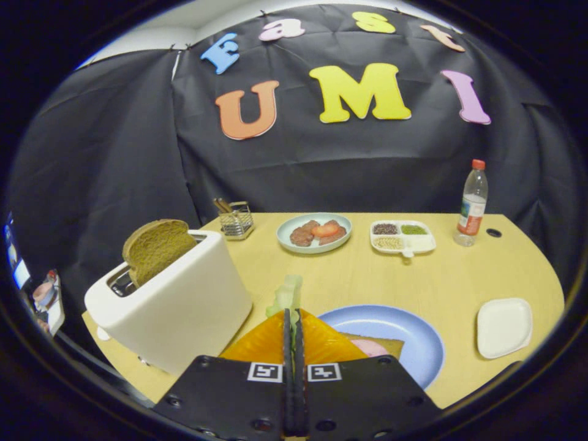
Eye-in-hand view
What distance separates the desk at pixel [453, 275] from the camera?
28.2 cm
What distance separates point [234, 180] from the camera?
86.1 cm
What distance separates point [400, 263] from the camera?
36.2 cm
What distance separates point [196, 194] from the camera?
93.8 cm
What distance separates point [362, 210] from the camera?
75.8 cm
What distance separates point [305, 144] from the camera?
72.3 cm
